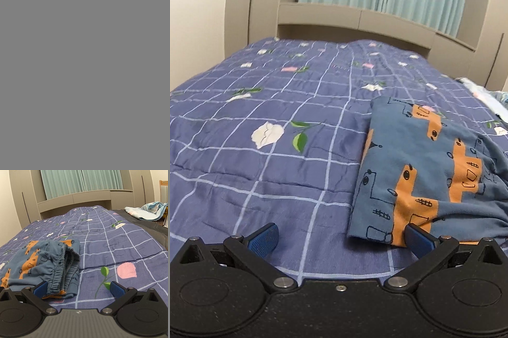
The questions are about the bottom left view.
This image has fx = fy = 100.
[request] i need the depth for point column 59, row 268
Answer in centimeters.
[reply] It's roughly 16.0 cm from the lens.
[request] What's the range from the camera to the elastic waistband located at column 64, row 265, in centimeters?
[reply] The depth is 16.6 cm.
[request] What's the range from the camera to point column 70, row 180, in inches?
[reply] Point column 70, row 180 sits about 66.0 in away.
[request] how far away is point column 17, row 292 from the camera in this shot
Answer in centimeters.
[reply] About 7.2 cm from the camera.
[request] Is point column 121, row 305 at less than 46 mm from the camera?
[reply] No.
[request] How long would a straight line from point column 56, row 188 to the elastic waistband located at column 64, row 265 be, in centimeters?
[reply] 230.7 cm
